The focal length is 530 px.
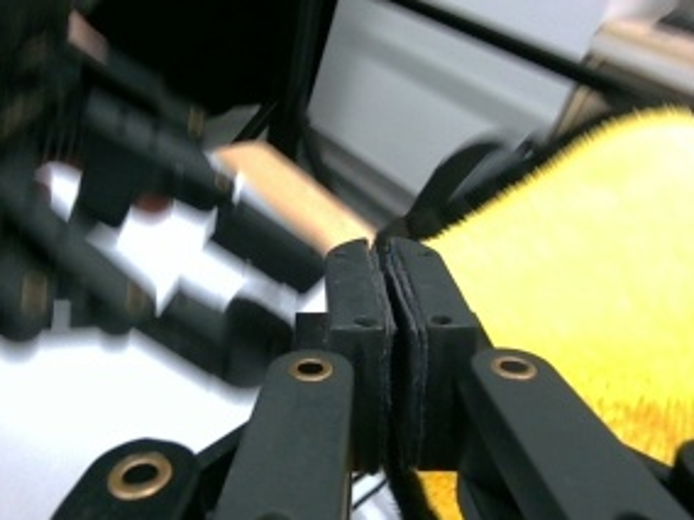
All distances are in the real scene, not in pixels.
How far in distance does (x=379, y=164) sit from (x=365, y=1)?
0.535 metres

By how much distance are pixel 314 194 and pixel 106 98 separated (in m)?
0.509

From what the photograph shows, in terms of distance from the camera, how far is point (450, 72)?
155.3 cm

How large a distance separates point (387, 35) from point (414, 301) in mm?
1755

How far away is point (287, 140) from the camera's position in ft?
5.514

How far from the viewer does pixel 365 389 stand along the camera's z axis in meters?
0.078

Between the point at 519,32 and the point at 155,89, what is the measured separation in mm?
1387

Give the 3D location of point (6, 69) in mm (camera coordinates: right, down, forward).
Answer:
(-92, -52, 139)

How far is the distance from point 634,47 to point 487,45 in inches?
13.30

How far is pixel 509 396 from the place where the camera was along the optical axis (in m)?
0.063

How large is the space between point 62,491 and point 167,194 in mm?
242

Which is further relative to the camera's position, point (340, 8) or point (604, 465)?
point (340, 8)

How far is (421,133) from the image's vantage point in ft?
5.559

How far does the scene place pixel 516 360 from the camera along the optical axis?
71mm

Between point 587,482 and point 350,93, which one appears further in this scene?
point 350,93

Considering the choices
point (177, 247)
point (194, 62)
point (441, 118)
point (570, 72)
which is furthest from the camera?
point (441, 118)

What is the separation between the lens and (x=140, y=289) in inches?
5.22

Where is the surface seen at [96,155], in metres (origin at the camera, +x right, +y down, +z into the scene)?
(-0.080, -0.034, 0.167)

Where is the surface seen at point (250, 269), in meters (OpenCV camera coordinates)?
(-0.033, 0.003, 0.181)

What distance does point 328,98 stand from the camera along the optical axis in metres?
1.953

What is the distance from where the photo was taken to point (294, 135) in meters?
1.673

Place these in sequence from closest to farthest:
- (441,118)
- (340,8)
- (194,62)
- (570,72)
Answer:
(570,72) → (194,62) → (441,118) → (340,8)

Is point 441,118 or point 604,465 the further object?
point 441,118
